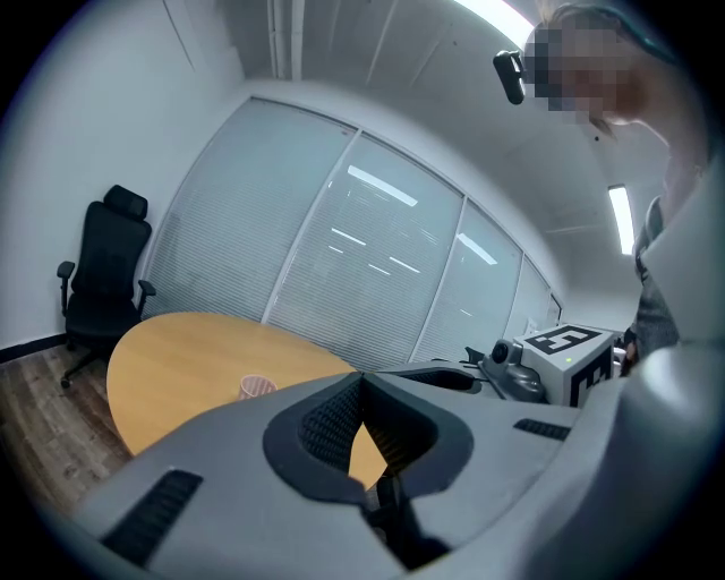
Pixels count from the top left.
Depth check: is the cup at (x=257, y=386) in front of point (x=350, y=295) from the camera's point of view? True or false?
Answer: True
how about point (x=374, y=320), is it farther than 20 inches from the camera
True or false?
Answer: True
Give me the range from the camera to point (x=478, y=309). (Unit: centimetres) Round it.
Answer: 141 centimetres
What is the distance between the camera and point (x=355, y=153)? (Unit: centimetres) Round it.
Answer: 110 centimetres
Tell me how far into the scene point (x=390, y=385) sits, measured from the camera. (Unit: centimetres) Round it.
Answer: 9 centimetres
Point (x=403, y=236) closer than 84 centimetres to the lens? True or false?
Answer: False
